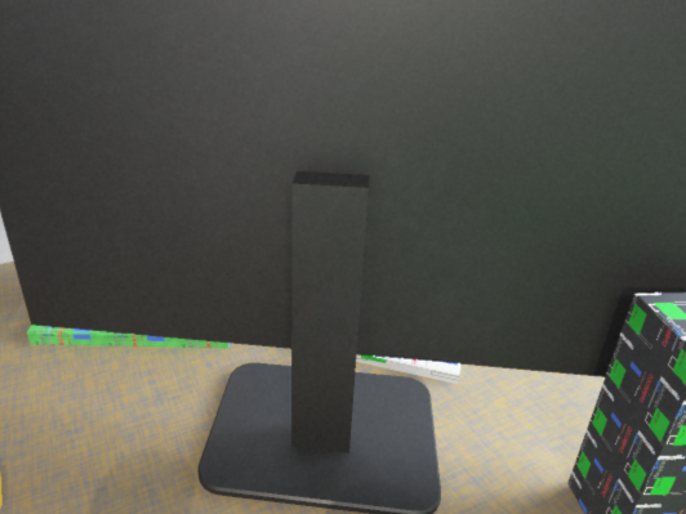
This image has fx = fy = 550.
(1) Camera distance of the box at x=684, y=420?
(1) 38.8cm
(2) 58.2cm
Solution: 1
(2) What's the camera's distance to pixel x=497, y=193?
(1) 41.7cm
(2) 9.6cm
(3) 4.6cm
(4) 20.0cm
Solution: 1
(3) Guess how far pixel x=120, y=481 is from the lens.
(1) 28.4cm
(2) 49.2cm
(3) 16.4cm
(4) 85.4cm
Solution: 2
(4) For pixel x=299, y=418 and pixel x=136, y=7, whose distance to the camera is larger?
(1) pixel x=299, y=418
(2) pixel x=136, y=7
Solution: 1
